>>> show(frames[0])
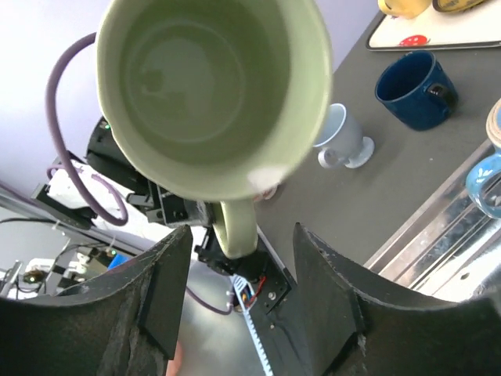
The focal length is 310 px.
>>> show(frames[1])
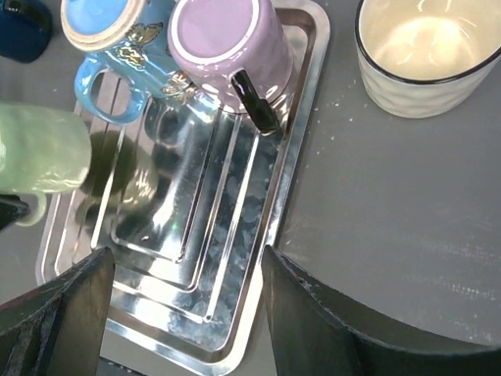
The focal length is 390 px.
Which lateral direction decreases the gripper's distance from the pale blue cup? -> Left
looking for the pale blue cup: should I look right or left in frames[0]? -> Right
